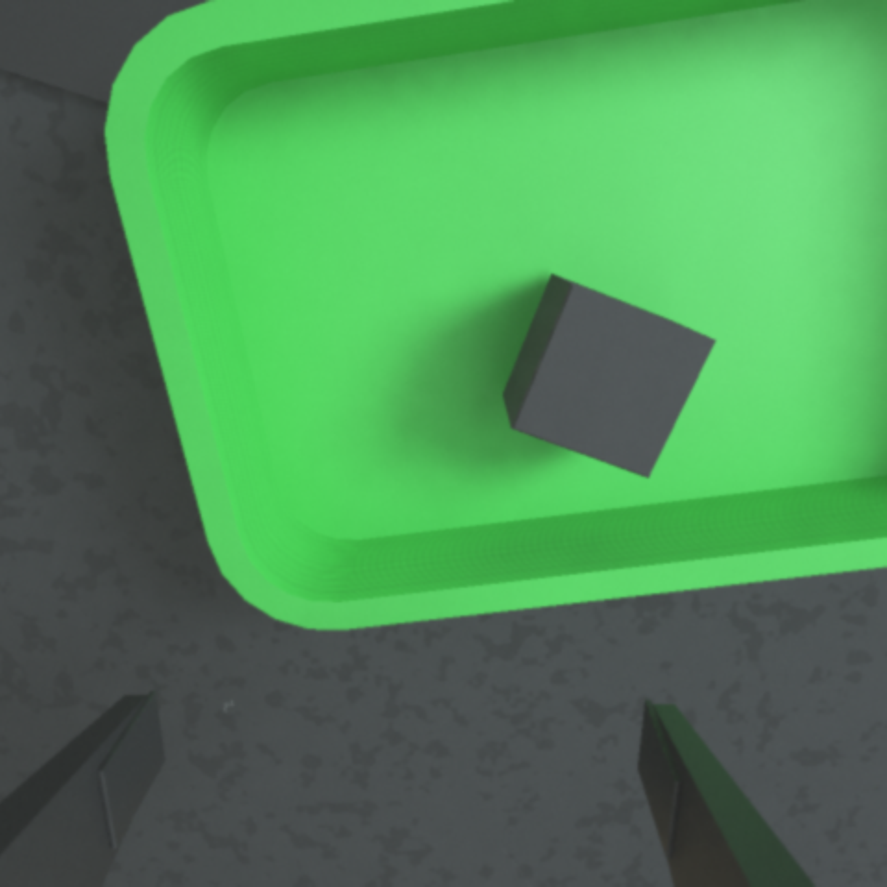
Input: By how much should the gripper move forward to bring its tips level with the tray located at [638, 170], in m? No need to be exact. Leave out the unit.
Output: 0.09
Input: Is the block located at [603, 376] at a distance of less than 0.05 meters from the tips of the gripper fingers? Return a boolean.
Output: false
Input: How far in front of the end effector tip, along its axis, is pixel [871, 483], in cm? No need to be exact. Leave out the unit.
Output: 8
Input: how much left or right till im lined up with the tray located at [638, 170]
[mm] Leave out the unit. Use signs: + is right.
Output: 55
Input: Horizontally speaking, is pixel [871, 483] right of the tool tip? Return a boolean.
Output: true
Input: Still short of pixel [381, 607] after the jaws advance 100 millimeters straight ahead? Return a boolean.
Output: false
